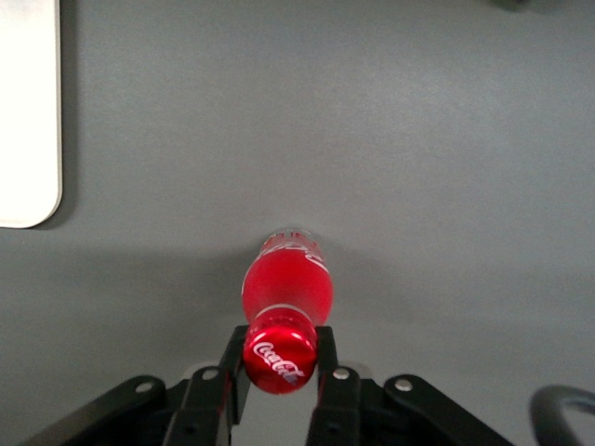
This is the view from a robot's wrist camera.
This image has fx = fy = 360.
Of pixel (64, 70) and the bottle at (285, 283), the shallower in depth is the bottle at (285, 283).
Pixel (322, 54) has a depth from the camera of 0.29 m.
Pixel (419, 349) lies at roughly 0.32 m from the camera.
